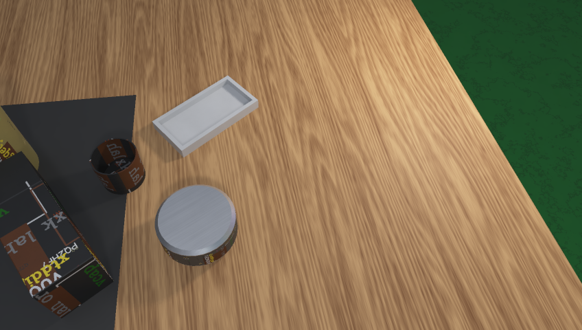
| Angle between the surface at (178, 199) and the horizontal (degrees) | 0 |
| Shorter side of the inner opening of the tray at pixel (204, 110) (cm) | 5.3 |
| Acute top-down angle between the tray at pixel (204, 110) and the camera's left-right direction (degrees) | 44 |
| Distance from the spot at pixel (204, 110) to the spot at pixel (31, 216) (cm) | 24.4 |
